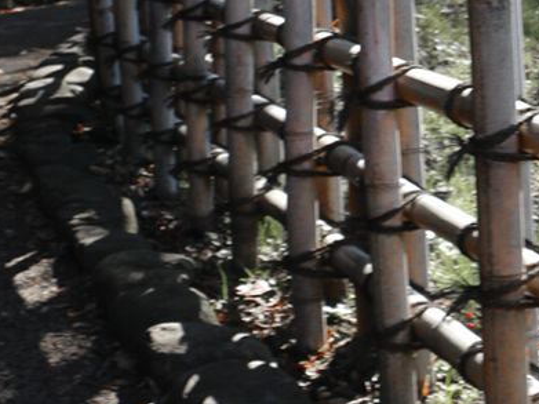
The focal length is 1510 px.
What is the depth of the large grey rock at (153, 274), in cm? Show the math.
Edge pixels: (91, 272), (189, 275)
Actual size ≈ 33.9 cm
Size in the image = sqrt((189 - 91)^2 + (275 - 272)^2) = 98 px
Depth = focal length * actual size / size in the image = 1510 * 33.9 / 98 = 522.3 cm
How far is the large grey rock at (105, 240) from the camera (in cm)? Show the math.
Edge pixels: (75, 256), (139, 234)
Actual size ≈ 25.4 cm
Size in the image = sqrt((139 - 75)^2 + (256 - 234)^2) = 68 px
Depth = focal length * actual size / size in the image = 1510 * 25.4 / 68 = 564.0 cm
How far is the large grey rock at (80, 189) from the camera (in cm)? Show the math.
Edge pixels: (32, 175), (128, 201)
Actual size ≈ 42.2 cm
Size in the image = sqrt((128 - 32)^2 + (201 - 175)^2) = 99 px
Depth = focal length * actual size / size in the image = 1510 * 42.2 / 99 = 643.7 cm
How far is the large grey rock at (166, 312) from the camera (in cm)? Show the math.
Edge pixels: (114, 325), (206, 301)
Actual size ≈ 31.0 cm
Size in the image = sqrt((206 - 114)^2 + (325 - 301)^2) = 95 px
Depth = focal length * actual size / size in the image = 1510 * 31.0 / 95 = 492.7 cm
